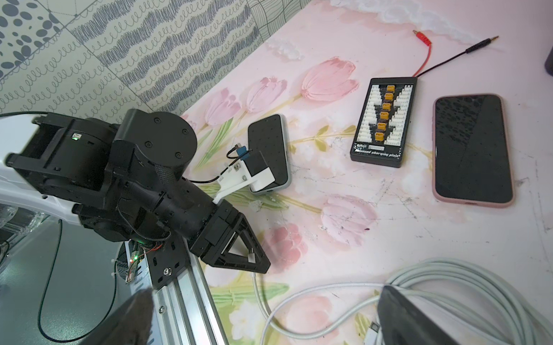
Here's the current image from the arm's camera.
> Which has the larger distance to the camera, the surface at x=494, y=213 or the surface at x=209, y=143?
The surface at x=209, y=143
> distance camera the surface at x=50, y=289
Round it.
Approx. 0.48 m
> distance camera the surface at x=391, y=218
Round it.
Approx. 0.32 m
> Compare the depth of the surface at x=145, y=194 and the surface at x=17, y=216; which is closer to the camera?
The surface at x=145, y=194
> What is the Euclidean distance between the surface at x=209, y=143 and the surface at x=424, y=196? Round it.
Approx. 0.40 m
